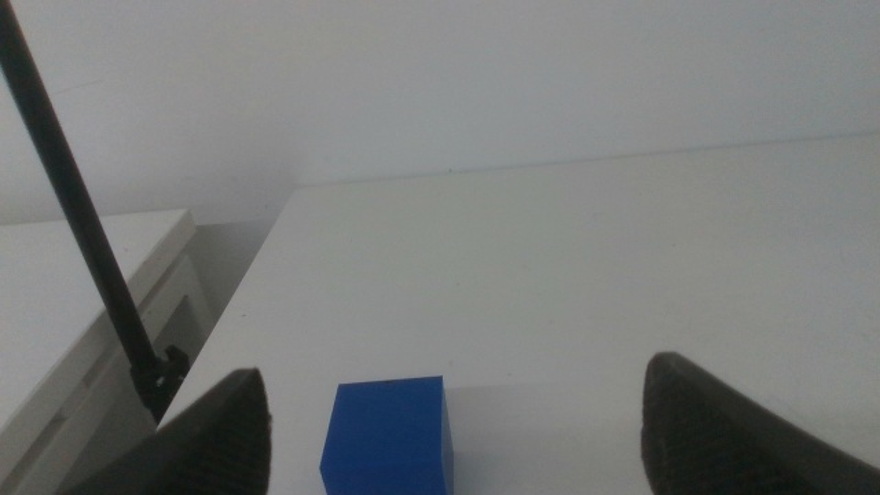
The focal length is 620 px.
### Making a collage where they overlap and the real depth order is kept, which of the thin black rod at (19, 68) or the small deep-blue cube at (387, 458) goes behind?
The thin black rod

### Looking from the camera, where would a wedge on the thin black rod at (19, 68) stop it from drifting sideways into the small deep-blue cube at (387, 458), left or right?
Right

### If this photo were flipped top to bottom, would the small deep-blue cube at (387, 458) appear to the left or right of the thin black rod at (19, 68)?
Right

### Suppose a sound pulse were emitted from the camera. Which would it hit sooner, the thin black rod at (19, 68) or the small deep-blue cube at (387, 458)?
The small deep-blue cube

